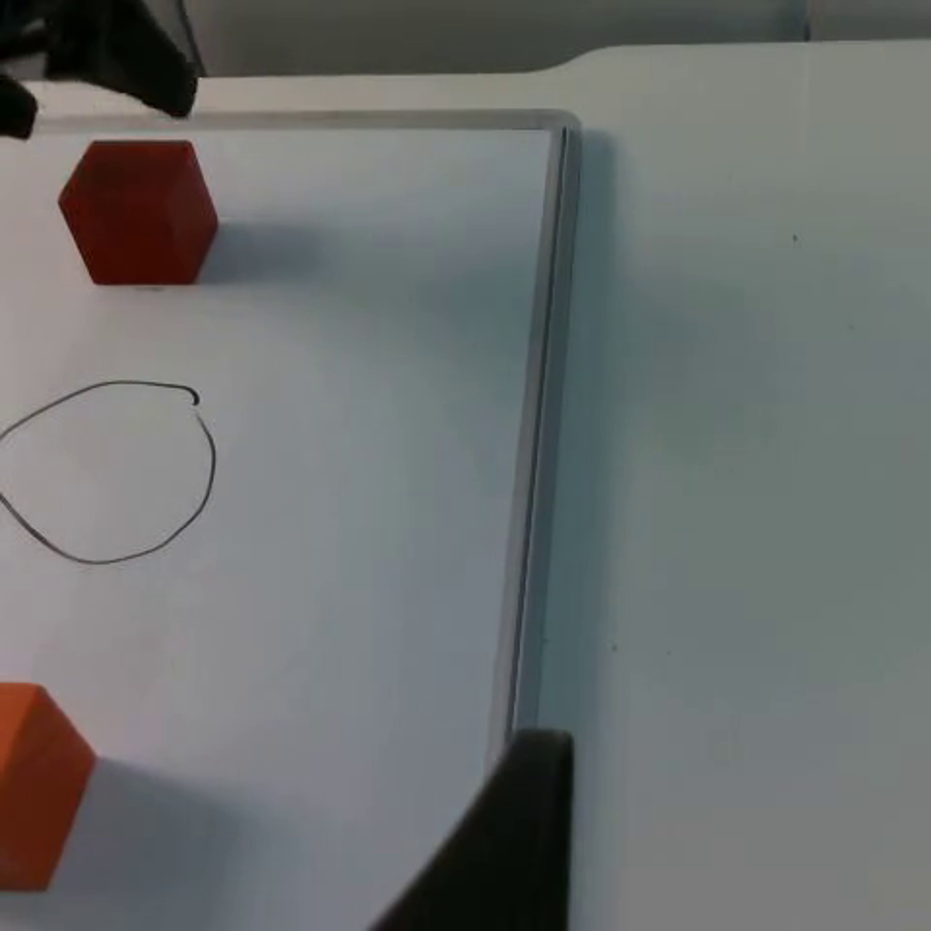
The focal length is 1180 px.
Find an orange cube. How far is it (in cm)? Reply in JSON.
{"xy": [45, 755], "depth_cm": 38.4}
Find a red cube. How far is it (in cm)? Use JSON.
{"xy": [136, 202], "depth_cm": 54.3}
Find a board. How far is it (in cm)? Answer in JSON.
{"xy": [299, 683], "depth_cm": 43.4}
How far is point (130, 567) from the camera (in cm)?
47.1
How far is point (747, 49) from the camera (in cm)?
71.5
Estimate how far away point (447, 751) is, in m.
0.414
